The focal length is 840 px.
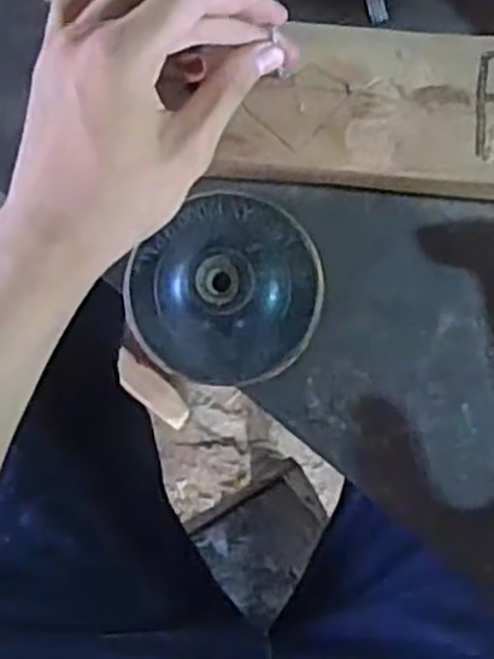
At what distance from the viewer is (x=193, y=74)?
363 millimetres

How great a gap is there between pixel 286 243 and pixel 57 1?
0.148 meters

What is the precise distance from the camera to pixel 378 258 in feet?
1.306

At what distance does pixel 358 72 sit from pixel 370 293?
101 millimetres

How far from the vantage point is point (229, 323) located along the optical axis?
391mm

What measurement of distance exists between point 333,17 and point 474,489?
23.4 centimetres

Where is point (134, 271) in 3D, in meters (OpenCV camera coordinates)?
(-0.053, -0.027, 0.391)

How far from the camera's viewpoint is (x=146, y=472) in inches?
23.85

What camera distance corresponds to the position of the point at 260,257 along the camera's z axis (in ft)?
1.279

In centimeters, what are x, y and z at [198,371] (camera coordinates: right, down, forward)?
(-2.2, 1.9, 38.6)

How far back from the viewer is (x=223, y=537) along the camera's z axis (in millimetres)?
697

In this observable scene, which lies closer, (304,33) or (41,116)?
(41,116)

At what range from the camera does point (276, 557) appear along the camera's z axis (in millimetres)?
691

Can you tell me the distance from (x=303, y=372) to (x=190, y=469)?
743mm

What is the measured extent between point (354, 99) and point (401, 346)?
11.6 cm

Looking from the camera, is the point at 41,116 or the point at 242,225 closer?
the point at 41,116

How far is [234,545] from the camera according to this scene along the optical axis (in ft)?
2.283

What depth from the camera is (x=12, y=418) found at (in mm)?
339

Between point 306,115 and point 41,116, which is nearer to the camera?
point 41,116

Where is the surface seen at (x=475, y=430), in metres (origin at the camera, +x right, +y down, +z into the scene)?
(0.104, 0.046, 0.395)

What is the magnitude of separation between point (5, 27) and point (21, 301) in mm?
178
